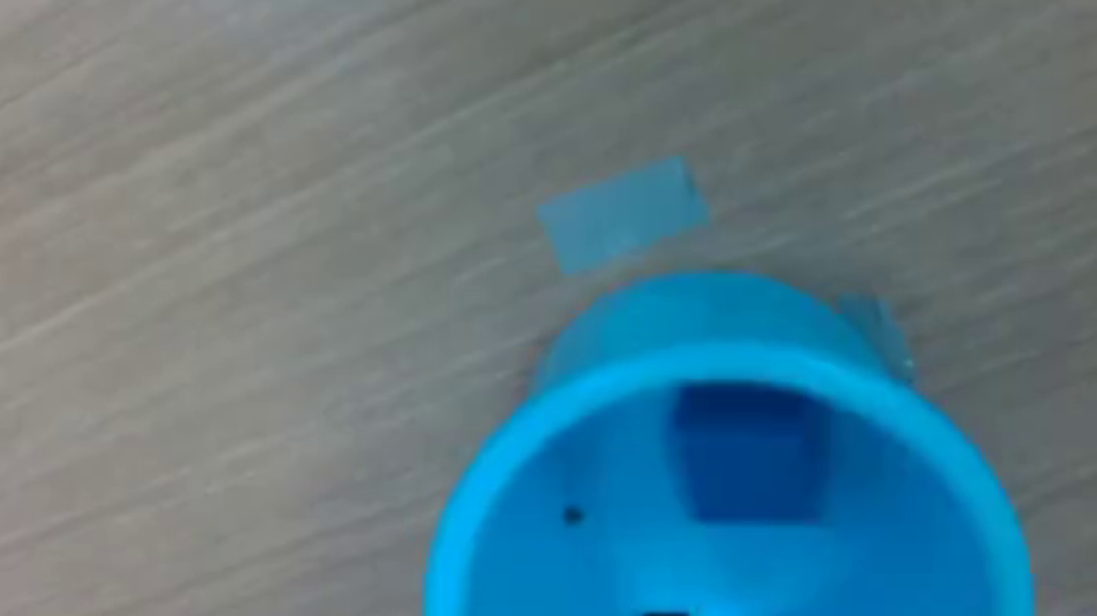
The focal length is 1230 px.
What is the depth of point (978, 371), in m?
0.27
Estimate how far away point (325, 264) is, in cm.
26.9
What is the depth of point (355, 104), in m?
0.26
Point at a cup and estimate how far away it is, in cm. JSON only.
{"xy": [501, 576], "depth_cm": 23.0}
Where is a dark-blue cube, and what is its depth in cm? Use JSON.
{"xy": [747, 454], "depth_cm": 24.2}
